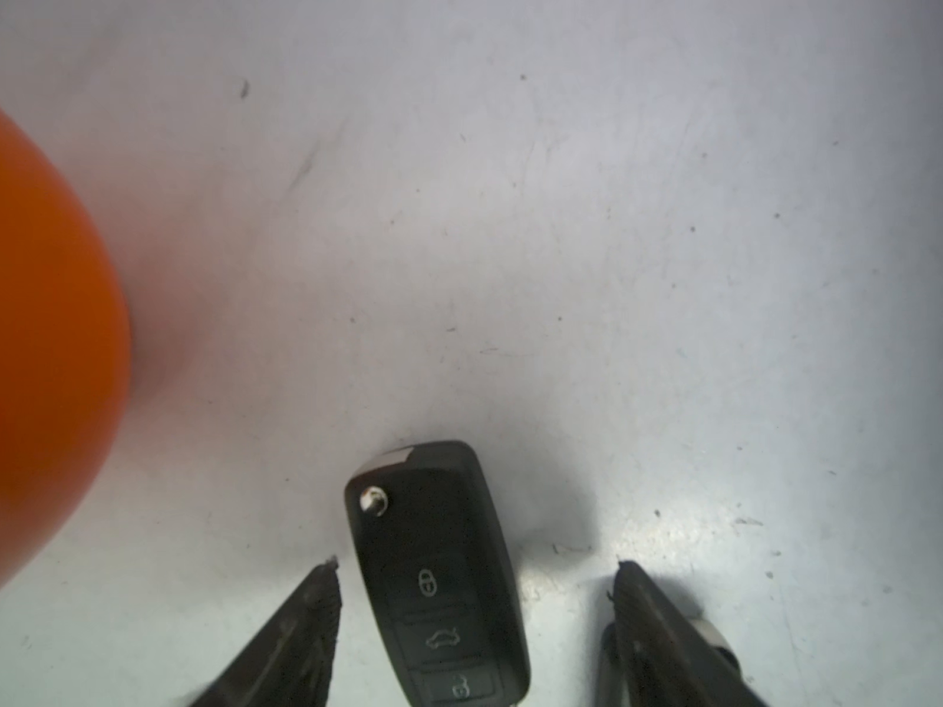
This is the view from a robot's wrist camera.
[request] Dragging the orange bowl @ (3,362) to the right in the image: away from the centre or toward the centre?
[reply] Toward the centre.
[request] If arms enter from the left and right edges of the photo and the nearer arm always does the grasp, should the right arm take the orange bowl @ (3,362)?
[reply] No.
